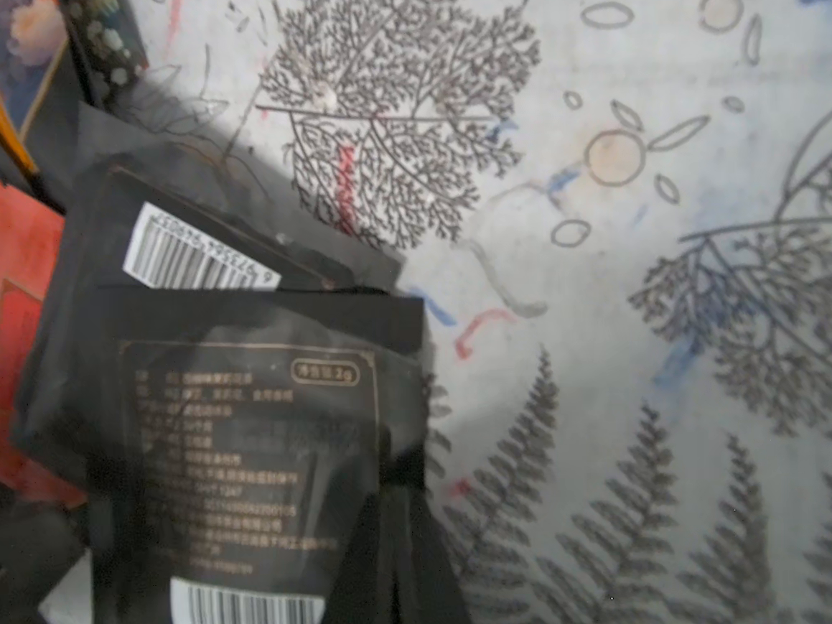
gripper translation to the barcode at pixel (x=224, y=622): Left: 4 cm, then down: 3 cm, then back: 0 cm
